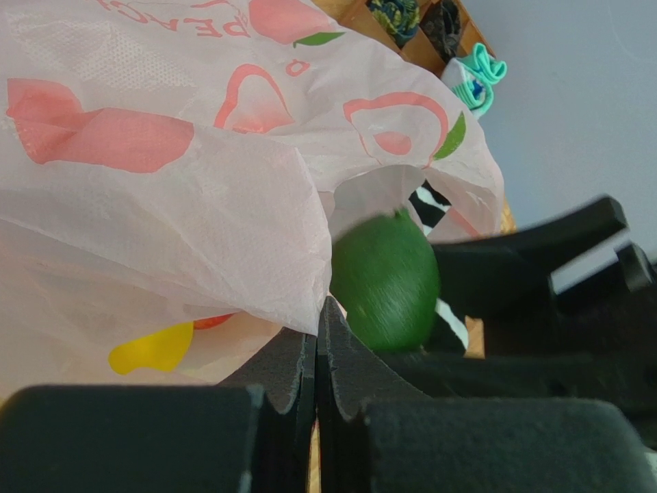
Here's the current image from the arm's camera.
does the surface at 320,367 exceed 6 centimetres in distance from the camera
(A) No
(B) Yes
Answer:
(B)
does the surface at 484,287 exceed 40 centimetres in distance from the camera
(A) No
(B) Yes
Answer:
(A)
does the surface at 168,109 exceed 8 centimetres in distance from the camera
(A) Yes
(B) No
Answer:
(A)
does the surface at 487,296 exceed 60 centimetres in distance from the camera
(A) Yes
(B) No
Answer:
(B)
